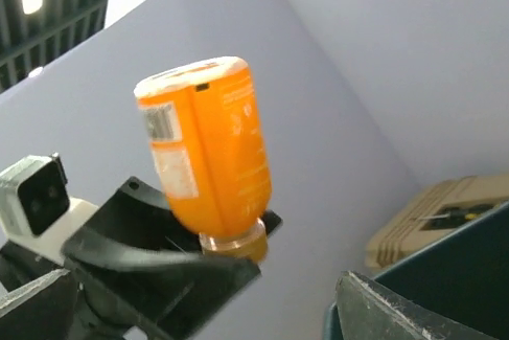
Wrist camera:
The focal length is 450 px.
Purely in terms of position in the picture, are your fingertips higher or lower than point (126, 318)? In the picture, the fingertips appear higher than point (126, 318).
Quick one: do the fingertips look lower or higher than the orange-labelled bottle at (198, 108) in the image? In the image, the fingertips appear lower than the orange-labelled bottle at (198, 108).
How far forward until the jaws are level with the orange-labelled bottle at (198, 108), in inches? About 4.4 inches along the axis.
